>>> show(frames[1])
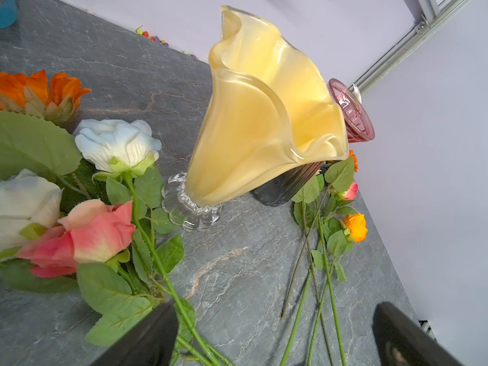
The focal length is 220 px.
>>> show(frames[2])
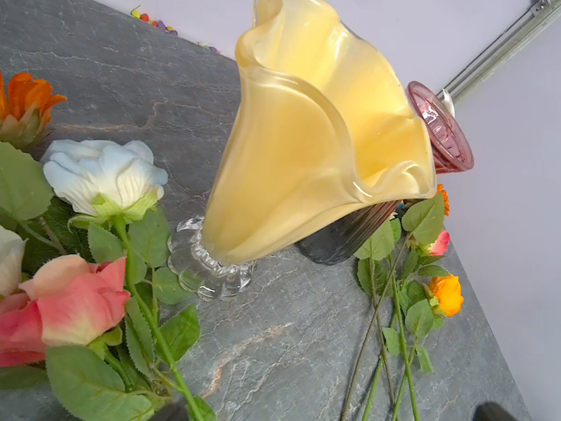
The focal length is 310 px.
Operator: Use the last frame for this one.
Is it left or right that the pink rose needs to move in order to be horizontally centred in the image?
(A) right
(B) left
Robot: A
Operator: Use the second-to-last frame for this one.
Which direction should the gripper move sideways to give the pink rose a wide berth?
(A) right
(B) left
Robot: A
